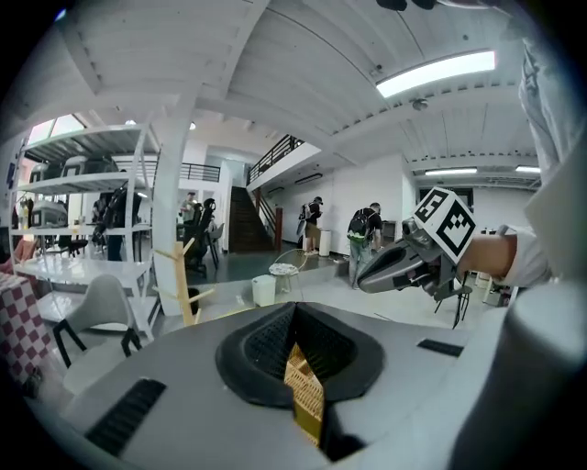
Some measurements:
- Depth reading at the point at x=291, y=111?
1. 385cm
2. 180cm
- 2. 180cm
- Depth reading at the point at x=175, y=307?
1. 198cm
2. 120cm
3. 325cm
4. 73cm
- 2. 120cm
- Depth reading at the point at x=327, y=248?
1. 376cm
2. 795cm
3. 547cm
- 1. 376cm
- Depth reading at the point at x=346, y=296?
1. 412cm
2. 799cm
3. 1549cm
4. 213cm
- 4. 213cm
- Depth reading at the point at x=304, y=169?
1. 413cm
2. 669cm
- 1. 413cm
- Depth reading at the point at x=344, y=218?
1. 691cm
2. 363cm
3. 1318cm
- 2. 363cm
- the depth at the point at x=215, y=124?
1. 63cm
2. 124cm
3. 246cm
4. 488cm
- 4. 488cm
